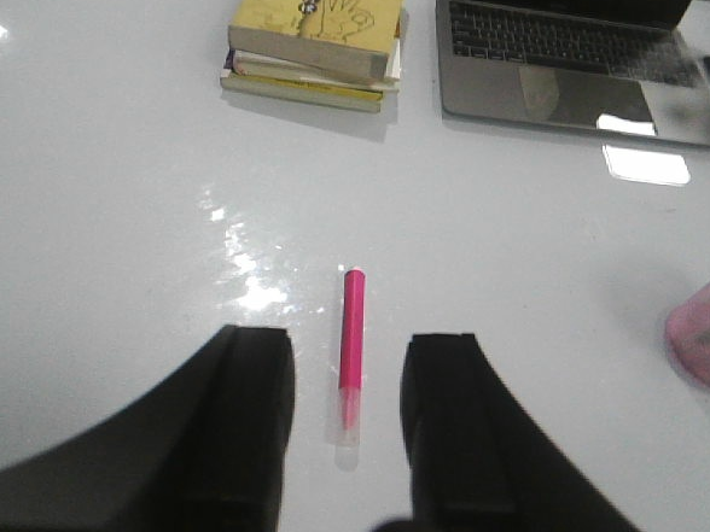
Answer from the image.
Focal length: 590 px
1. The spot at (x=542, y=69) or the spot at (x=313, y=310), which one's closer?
spot at (x=313, y=310)
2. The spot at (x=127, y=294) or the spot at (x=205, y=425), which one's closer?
spot at (x=205, y=425)
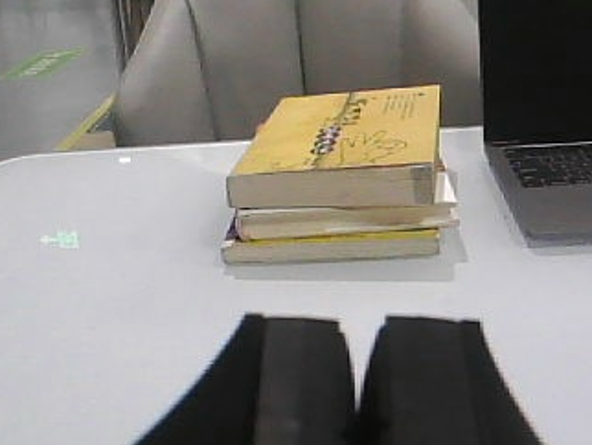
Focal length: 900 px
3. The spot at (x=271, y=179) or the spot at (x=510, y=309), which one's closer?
spot at (x=510, y=309)
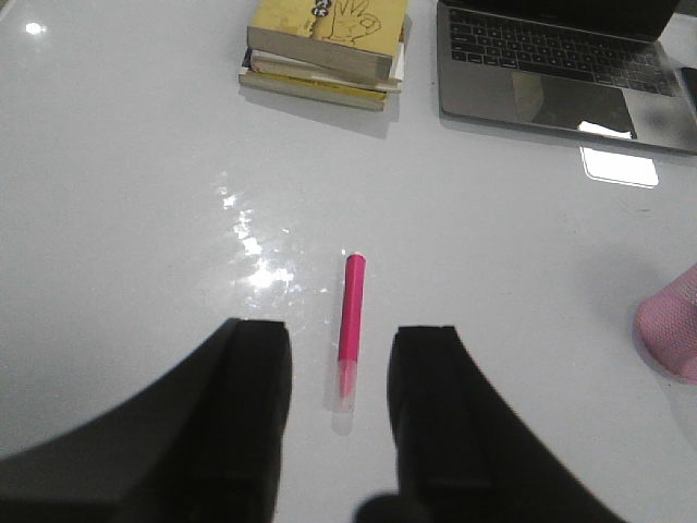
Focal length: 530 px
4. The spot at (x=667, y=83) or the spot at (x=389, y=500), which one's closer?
spot at (x=389, y=500)
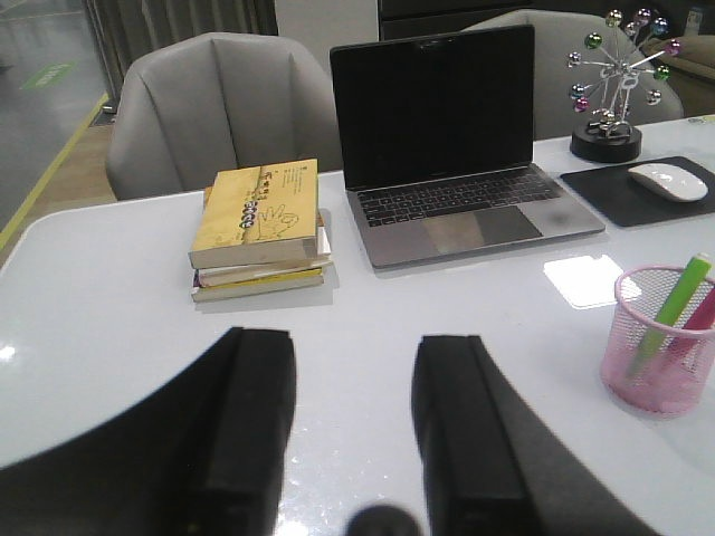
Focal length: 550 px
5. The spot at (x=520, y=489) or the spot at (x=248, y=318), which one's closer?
spot at (x=520, y=489)
